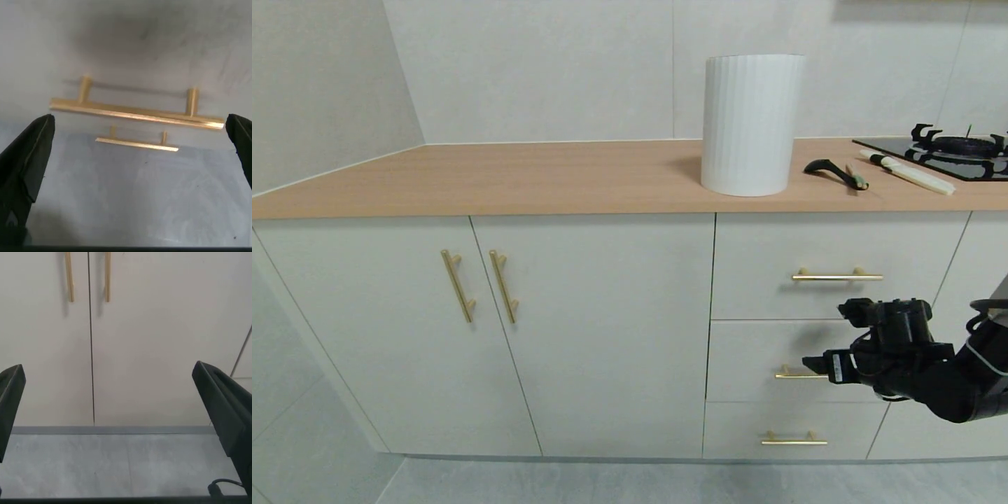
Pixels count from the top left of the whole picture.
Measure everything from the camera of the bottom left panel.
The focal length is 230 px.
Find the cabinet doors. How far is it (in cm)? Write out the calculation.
Pixel: (164, 343)
Edge pixels: (93, 338), (244, 338)
Size in pixels = 244 - 93 = 151 px
Physical size ≈ 39.0 cm
Depth = focal length × physical size / size in pixels = 230 × 39.0 / 151 = 59.4 cm
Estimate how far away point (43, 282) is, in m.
0.506
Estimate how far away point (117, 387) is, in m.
0.694
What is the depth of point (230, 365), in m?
0.634
